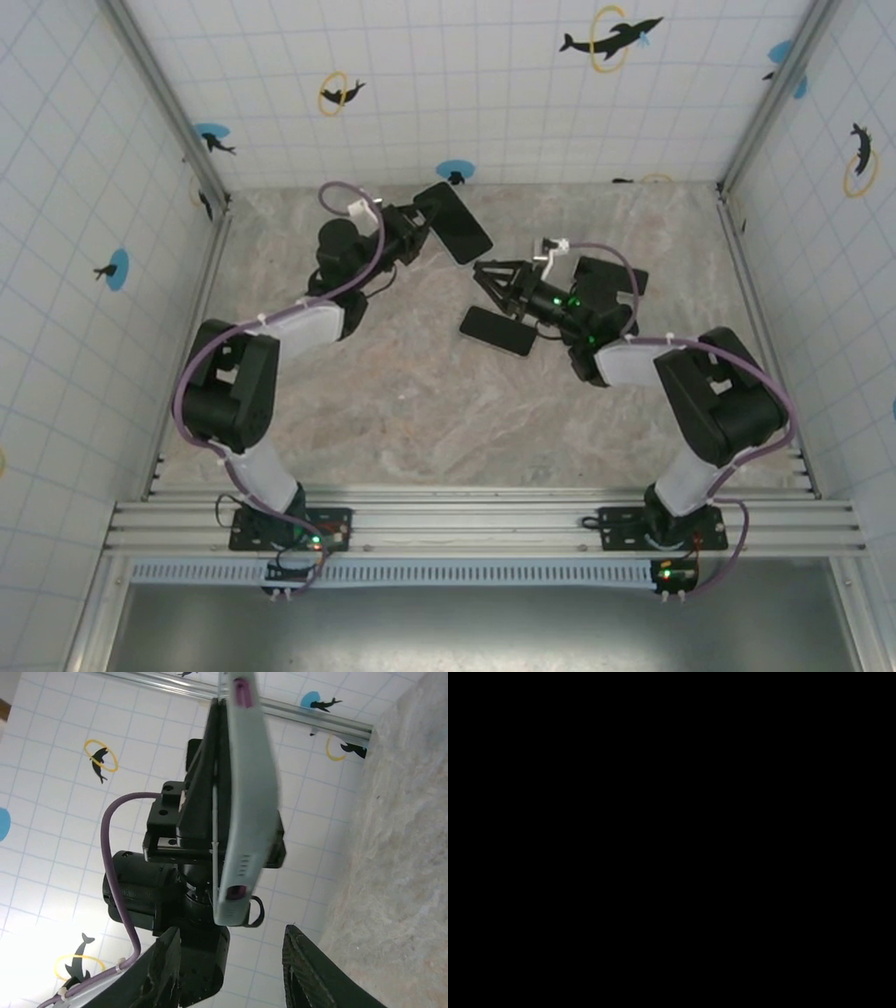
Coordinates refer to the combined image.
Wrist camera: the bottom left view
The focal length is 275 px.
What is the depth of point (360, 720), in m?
0.69
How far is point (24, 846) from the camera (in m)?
0.73
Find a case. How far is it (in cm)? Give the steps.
Location: (245, 798)
Endpoints: (230, 797), (279, 801)
Size in pixels = √((279 − 230)² + (801 − 797)²) = 49 px
Actual size ≈ 1.1 cm
Distance = focal length × actual size / size in pixels = 275 × 1.1 / 49 = 6.2 cm
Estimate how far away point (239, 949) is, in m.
0.71
